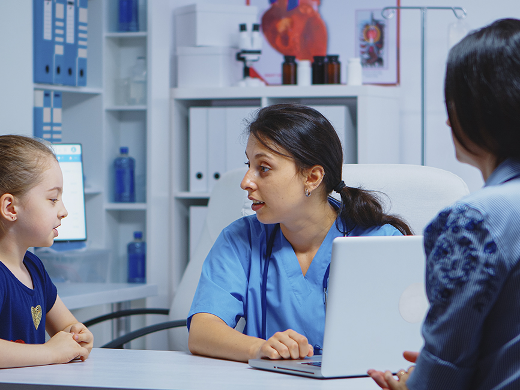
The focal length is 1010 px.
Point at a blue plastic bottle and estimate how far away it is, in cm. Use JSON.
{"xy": [123, 177], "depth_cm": 384.7}
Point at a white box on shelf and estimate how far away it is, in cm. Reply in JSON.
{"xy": [208, 66], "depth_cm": 381.9}
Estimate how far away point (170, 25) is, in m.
3.967
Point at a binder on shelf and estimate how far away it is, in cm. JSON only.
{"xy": [197, 150], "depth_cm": 381.4}
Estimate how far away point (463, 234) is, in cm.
176.3
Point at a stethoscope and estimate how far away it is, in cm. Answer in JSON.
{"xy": [266, 280], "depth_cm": 243.3}
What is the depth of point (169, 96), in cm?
386.5
